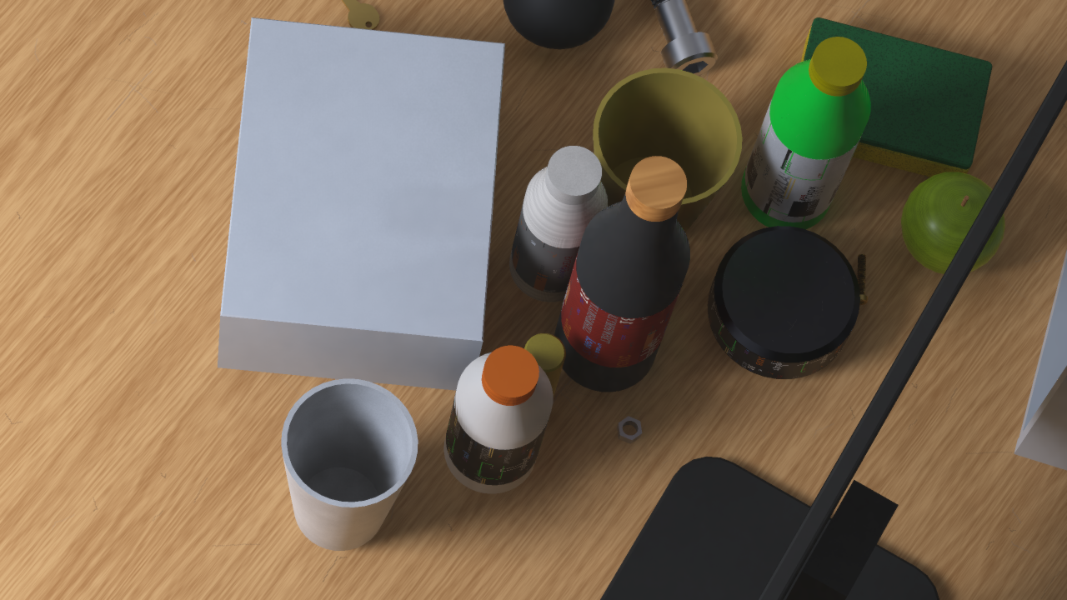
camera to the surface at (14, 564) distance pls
6.5 ft
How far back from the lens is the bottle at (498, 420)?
6.4 ft
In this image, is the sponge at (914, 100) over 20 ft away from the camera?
No
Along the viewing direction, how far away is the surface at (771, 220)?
6.9 ft
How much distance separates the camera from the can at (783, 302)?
6.8 ft
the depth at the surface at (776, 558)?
6.6 ft
